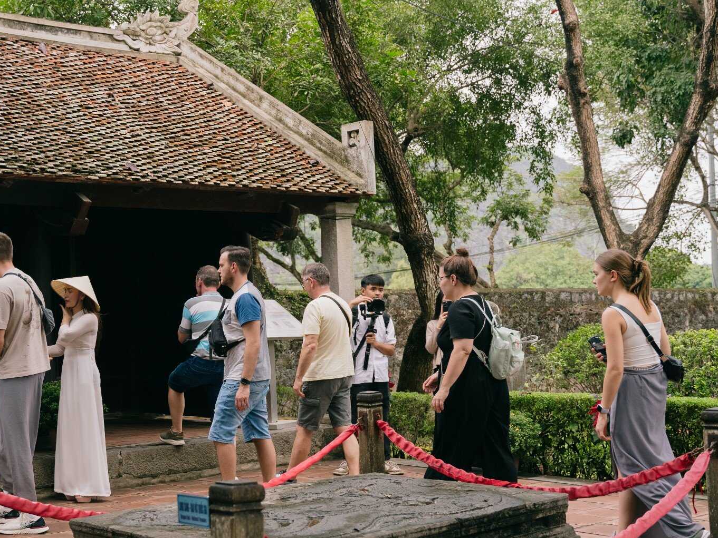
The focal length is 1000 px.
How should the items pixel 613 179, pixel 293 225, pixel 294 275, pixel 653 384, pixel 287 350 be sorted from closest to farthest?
pixel 653 384
pixel 293 225
pixel 287 350
pixel 294 275
pixel 613 179

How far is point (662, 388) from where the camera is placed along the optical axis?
19.4 feet

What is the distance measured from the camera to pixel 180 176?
1051 cm

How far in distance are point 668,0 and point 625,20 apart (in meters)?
0.84

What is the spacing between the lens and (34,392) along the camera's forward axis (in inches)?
271

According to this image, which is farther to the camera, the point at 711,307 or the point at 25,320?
the point at 711,307

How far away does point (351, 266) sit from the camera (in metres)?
12.5

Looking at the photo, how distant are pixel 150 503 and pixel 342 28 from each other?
219 inches

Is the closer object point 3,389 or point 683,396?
point 3,389

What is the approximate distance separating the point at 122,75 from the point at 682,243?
22537mm

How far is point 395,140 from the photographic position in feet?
38.8

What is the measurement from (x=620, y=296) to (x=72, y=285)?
3916 mm

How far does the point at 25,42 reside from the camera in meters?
13.1

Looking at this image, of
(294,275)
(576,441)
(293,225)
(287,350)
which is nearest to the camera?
(576,441)

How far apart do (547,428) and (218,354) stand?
3368 millimetres

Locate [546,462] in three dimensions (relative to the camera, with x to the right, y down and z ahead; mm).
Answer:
(1718, 1787, 9367)

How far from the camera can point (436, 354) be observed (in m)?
7.49

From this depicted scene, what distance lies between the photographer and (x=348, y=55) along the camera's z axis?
11.2 m

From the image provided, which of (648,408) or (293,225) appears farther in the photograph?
(293,225)

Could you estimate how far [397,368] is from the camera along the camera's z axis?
2046 centimetres

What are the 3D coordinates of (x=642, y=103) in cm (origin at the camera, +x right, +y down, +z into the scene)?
(603, -354, 2248)

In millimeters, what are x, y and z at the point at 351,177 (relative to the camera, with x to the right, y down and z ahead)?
(-102, -1114, 12420)

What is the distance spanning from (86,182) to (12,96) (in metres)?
2.14
